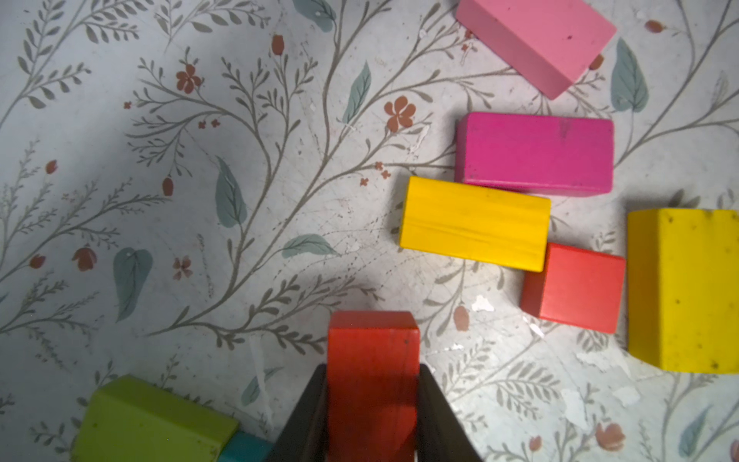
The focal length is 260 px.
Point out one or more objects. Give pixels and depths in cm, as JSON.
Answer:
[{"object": "yellow block", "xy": [473, 222], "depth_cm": 10.6}, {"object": "small red-orange block", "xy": [576, 286], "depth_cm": 10.3}, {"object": "lime block", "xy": [151, 419], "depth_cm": 10.7}, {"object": "red block", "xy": [371, 352], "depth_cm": 7.8}, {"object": "pink block", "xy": [535, 39], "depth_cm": 10.7}, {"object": "magenta block", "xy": [535, 154], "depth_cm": 10.6}]

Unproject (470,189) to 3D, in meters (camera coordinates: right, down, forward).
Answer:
(0.042, -0.016, 0.106)

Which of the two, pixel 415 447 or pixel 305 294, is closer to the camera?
pixel 415 447

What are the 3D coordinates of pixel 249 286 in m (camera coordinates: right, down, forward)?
(-0.056, 0.025, 0.121)

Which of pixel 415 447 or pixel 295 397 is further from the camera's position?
pixel 295 397

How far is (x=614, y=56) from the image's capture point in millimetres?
120

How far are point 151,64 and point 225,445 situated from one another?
6.71 inches

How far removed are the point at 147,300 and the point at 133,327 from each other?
0.013 metres

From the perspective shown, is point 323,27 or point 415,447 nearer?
point 415,447

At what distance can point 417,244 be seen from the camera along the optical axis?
0.106m

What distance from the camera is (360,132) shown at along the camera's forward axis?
12.3 cm

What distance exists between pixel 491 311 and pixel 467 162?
6.3cm

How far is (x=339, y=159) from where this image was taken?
12.2 cm

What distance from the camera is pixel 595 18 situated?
0.107 meters

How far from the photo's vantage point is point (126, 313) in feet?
0.403

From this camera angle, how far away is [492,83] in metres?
0.121

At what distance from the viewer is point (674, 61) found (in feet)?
0.390

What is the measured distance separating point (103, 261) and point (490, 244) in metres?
0.179
